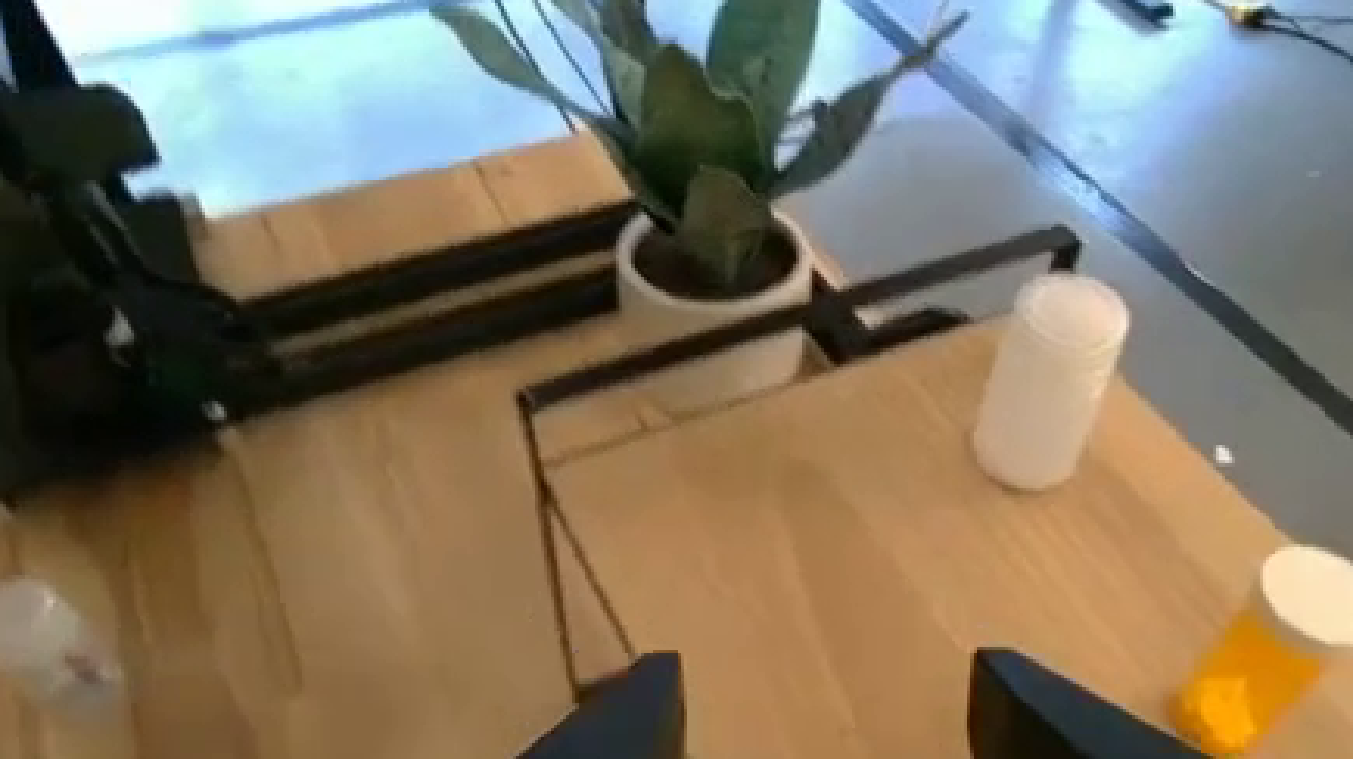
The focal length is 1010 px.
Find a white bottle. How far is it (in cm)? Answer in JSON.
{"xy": [1071, 315], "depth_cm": 27.9}
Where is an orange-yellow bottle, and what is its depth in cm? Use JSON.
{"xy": [1311, 614], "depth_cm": 21.7}
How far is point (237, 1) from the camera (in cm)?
249.4
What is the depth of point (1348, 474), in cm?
168.5
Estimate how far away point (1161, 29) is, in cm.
264.3
